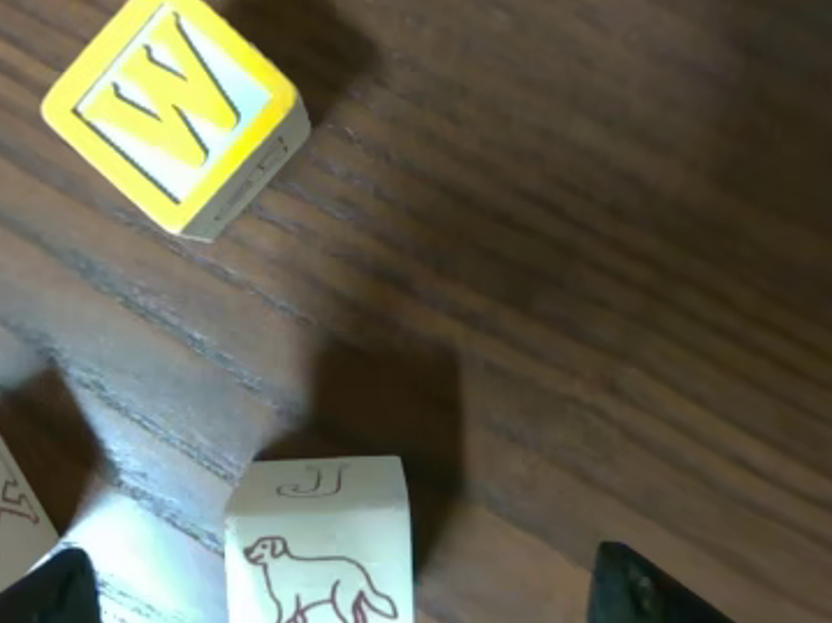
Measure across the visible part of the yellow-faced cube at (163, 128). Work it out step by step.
Physical size ≈ 3.0 cm
Edges: (114, 184), (244, 40)
Size in the image = √((244 - 114)² + (184 - 40)²) = 194 px
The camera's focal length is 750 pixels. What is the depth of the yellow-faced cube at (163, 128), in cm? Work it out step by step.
Depth = focal length · physical size / size in the image = 750 · 3.0 / 194 = 11.6 cm
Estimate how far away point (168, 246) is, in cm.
14.7
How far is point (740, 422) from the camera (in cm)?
14.5
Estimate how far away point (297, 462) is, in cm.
14.5
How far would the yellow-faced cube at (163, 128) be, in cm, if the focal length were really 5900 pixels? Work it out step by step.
Depth = focal length · physical size / size in the image = 5900 · 3.0 / 194 = 91.2 cm
